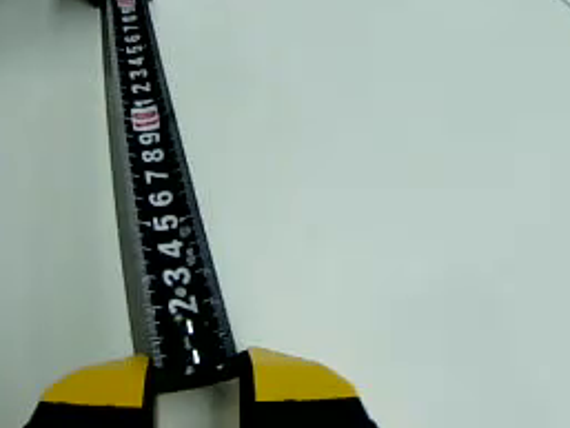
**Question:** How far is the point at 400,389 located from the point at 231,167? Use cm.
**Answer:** It's about 10.5cm.

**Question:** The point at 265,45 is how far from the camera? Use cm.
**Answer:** The point at 265,45 sits about 23.5cm away.

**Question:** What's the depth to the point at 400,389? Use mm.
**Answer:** 142mm.

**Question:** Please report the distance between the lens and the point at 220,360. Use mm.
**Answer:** 121mm or so.

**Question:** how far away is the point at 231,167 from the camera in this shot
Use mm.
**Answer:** The camera is 185mm from the point at 231,167.

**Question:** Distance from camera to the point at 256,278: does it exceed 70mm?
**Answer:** yes

